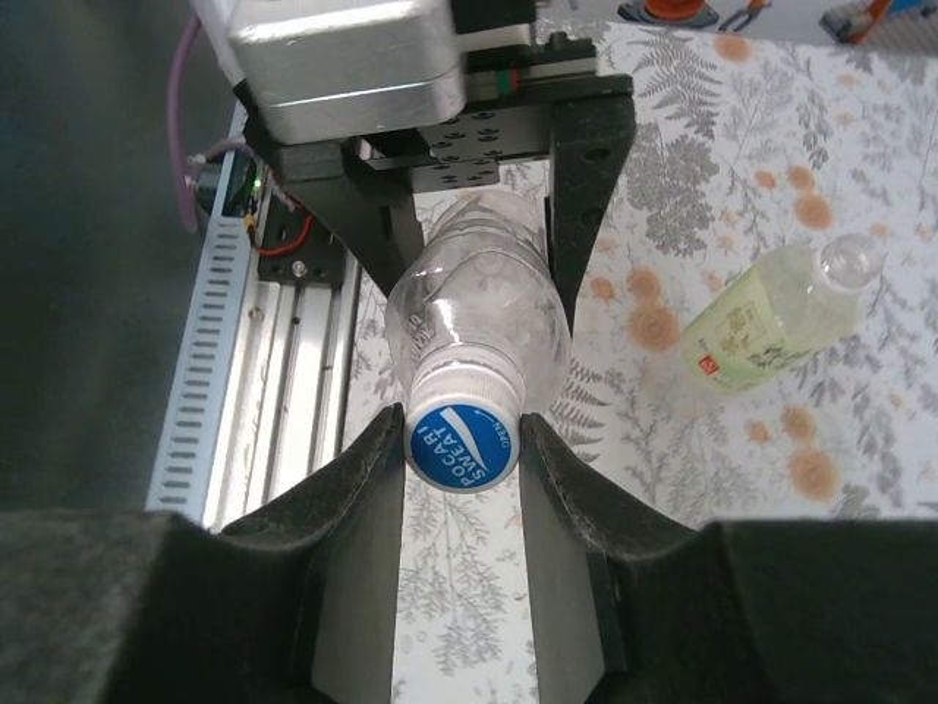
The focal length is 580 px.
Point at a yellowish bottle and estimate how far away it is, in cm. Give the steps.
Position in the image: (793, 304)
Edge pixels: (740, 276), (794, 366)
Apparent size = √((794 - 740)² + (366 - 276)²) = 105 px
Actual size ≈ 6.1 cm
Depth = focal length · actual size / apparent size = 580 · 6.1 / 105 = 33.7 cm
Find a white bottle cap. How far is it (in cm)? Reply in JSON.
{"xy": [463, 409], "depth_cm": 13.6}
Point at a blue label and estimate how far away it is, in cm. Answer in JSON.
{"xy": [460, 446], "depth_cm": 13.8}
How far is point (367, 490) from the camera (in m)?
0.093
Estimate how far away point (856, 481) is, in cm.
46.8
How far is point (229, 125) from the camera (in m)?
0.534
